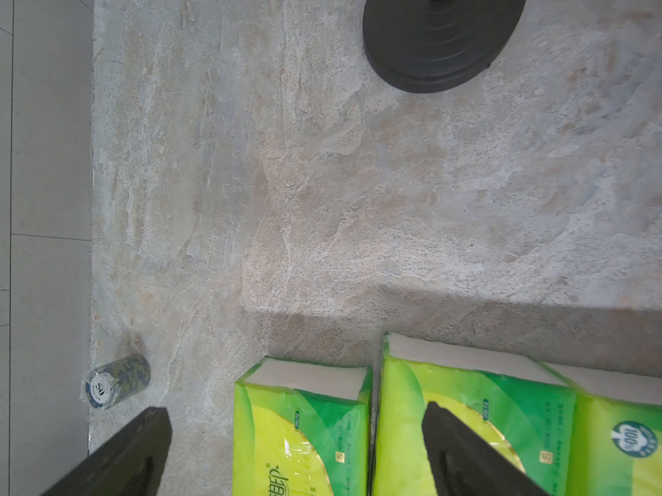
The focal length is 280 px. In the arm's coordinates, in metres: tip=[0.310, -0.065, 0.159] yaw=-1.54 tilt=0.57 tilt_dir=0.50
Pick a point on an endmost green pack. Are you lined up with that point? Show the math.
Endmost green pack: pixel (301, 405)
Spot straight below the gripper: (346, 328)
Error right in the picture ~ -0.022 m
Error up in the picture ~ -0.035 m
Picture right, in the arm's axes = (cos(yaw), sin(yaw)) = (cos(-1.54), sin(-1.54)) = (0.031, -1.000)
Picture up, in the arm's axes = (-sin(yaw), cos(yaw)) = (1.000, 0.031)
Move = error right * picture right + error up * picture up = -0.022 * (0.031, -1.000) + (-0.035) * (1.000, 0.031) = (-0.036, 0.021) m
Target = tip + move = (0.310, -0.065) + (-0.036, 0.021) = (0.274, -0.044) m
Length of the move = sqrt((-0.036)**2 + 0.021**2) = 0.042 m
Lined up (within 0.02 m)? 0.042 >= 0.02, so no
